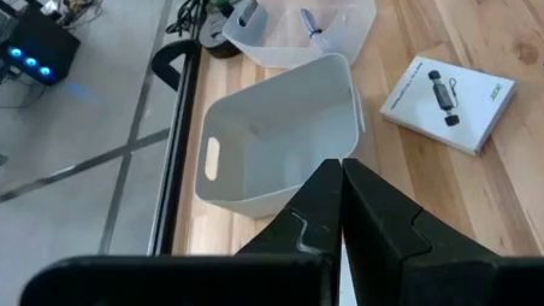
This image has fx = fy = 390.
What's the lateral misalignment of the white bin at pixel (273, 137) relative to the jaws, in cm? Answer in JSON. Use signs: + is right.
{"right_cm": -6.2}

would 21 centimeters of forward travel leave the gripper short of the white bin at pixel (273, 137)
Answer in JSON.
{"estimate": true}

